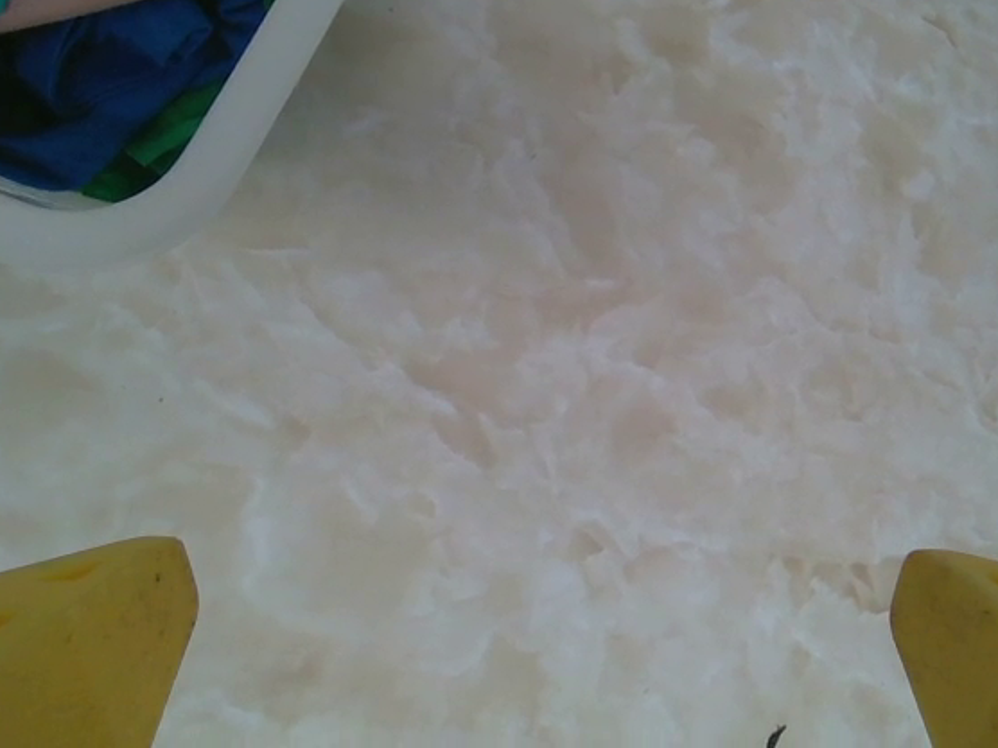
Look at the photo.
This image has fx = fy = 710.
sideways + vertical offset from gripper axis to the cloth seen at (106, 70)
left by 13.4 cm / up by 4.8 cm
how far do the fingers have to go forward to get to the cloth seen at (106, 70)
15.5 cm
